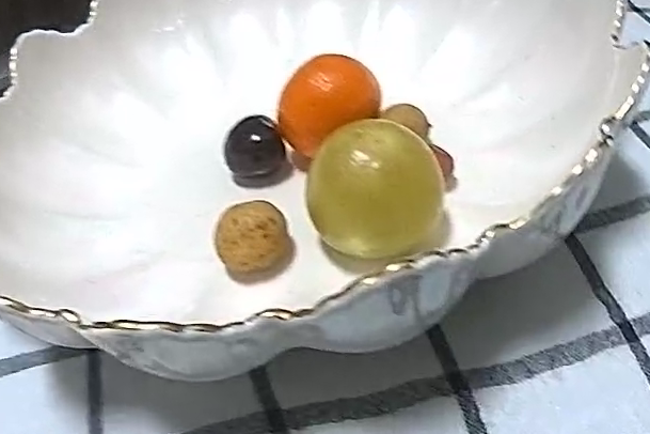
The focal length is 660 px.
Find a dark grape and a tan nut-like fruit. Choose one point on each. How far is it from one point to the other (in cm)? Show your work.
Dark grape: at (254, 149), depth ≈ 25.4 cm
Tan nut-like fruit: at (251, 241), depth ≈ 21.7 cm
Difference in the image plane ≈ 4.0 cm
Depth difference = 25.4 - 21.7 = 3.7 cm
Straight-line distance = √(difference in the image plane² + depth difference²) = √(4.0² + 3.7²) = 5.4 cm
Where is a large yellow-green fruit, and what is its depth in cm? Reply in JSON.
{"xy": [376, 185], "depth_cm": 20.6}
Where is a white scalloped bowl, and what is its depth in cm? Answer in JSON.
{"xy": [110, 185], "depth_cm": 27.2}
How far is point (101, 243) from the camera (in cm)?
24.4
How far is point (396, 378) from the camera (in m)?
0.204
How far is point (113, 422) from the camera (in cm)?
19.5
